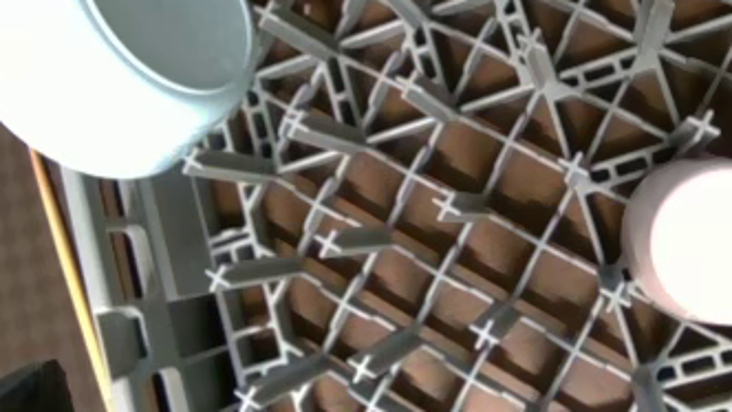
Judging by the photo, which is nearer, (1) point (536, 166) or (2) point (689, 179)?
(2) point (689, 179)

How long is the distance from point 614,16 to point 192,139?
214 mm

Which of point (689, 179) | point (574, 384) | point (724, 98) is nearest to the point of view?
point (689, 179)

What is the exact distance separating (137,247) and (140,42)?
0.134 m

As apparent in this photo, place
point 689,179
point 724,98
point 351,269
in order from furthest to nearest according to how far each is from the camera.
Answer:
point 351,269 → point 724,98 → point 689,179

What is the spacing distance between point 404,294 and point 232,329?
0.096 m

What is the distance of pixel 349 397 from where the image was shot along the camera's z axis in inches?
15.53

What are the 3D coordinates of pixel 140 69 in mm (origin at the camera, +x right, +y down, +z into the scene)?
(-79, -49, 260)

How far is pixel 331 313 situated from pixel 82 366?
0.520 ft

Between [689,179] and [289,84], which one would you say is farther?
[289,84]

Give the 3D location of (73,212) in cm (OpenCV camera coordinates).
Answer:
(-12.9, 0.2, 33.8)

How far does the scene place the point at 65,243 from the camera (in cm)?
45.0

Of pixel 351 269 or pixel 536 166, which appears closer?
pixel 536 166

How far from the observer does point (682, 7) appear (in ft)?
1.108

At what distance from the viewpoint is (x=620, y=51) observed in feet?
1.141

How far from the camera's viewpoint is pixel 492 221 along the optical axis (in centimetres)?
37.0

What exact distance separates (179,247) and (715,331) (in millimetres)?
270

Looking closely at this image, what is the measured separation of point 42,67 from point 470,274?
0.724ft

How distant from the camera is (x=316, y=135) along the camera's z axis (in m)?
0.321

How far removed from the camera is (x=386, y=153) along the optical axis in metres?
0.386

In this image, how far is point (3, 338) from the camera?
18.30 inches

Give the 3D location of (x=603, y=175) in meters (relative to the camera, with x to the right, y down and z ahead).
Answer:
(0.119, -0.015, 0.348)

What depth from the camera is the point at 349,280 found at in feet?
1.294
